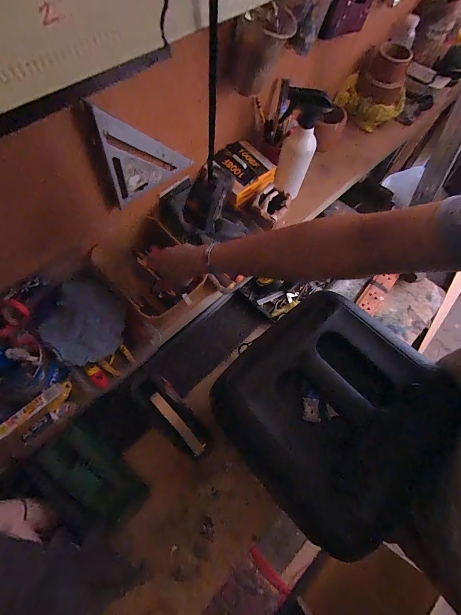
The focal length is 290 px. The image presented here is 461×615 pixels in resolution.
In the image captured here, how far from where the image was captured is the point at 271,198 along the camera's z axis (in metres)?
0.61

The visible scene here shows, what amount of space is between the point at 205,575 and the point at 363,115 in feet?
3.75

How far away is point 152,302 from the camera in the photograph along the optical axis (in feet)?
1.91

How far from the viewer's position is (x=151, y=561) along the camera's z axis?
539mm

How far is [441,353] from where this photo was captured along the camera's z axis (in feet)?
4.69

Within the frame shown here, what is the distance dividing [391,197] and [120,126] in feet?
3.71

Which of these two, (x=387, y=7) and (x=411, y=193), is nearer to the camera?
(x=387, y=7)

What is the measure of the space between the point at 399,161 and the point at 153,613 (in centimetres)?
160.5

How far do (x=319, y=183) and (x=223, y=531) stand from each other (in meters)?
0.82

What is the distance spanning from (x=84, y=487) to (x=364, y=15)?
1047 mm

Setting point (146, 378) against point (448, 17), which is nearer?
point (146, 378)

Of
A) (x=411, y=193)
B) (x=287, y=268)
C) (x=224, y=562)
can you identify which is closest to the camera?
(x=287, y=268)

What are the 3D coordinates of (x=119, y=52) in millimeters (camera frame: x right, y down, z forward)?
(-66, -152, 172)

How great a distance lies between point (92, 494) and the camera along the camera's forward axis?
507 mm

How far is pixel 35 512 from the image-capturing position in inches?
17.66

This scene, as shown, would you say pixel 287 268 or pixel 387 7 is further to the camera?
pixel 387 7

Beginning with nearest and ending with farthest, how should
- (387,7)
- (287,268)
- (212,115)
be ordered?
1. (212,115)
2. (287,268)
3. (387,7)

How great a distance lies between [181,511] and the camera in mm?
578

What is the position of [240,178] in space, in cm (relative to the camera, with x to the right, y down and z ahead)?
(2.1, -27.1, 60.5)

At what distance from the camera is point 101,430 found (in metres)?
0.54

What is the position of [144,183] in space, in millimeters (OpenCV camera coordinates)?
(-155, -222, 520)

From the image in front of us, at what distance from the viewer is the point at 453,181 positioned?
115.7 centimetres

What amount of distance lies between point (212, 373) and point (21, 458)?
0.37 m
